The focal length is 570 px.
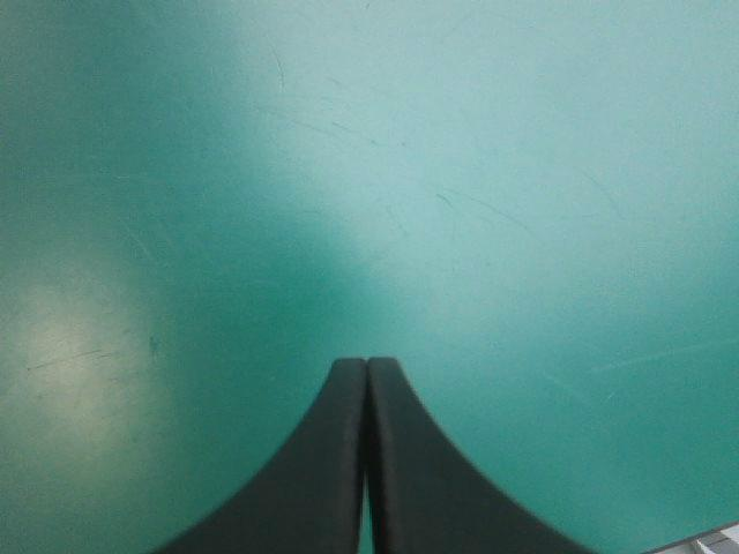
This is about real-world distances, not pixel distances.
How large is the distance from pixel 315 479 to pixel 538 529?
27 mm

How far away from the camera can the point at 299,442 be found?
8.4cm

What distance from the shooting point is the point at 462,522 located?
0.064m

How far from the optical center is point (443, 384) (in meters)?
0.222

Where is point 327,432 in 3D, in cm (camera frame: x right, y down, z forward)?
(-0.6, 2.8, 8.6)

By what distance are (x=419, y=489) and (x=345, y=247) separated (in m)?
0.147

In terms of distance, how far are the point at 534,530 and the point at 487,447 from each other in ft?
0.566

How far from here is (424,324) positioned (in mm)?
219

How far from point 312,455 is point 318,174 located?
0.471 feet

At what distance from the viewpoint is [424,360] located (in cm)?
22.0

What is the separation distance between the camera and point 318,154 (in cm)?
21.1

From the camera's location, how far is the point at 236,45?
0.205 meters

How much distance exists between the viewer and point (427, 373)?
0.724 feet

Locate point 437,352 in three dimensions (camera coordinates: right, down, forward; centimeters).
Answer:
(2.8, 4.0, 22.1)

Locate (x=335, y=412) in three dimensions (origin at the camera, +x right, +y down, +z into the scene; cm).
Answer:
(-0.5, 2.6, 9.2)

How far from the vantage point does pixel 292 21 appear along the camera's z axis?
208mm
